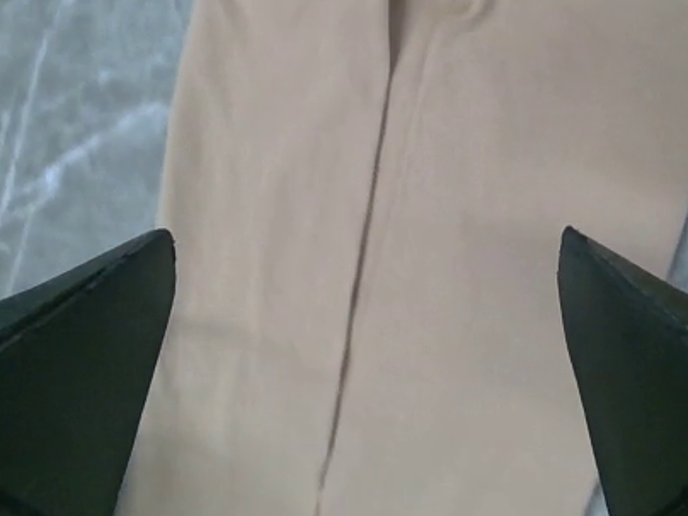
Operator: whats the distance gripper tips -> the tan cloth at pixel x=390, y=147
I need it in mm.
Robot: 145 mm
